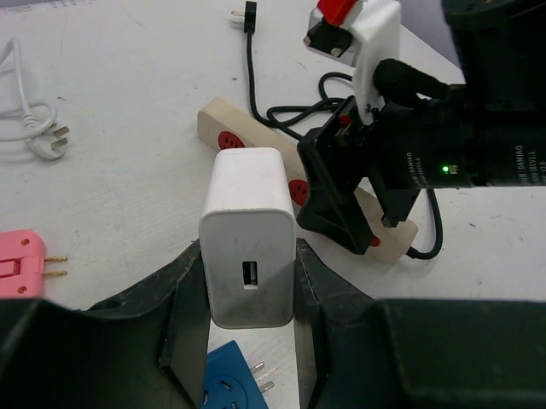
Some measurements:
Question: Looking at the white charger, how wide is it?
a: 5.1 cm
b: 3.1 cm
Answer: b

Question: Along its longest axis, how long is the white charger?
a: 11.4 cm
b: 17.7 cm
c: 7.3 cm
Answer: c

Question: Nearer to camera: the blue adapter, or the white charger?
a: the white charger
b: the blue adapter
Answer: a

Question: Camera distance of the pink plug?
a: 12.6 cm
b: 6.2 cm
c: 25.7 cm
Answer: c

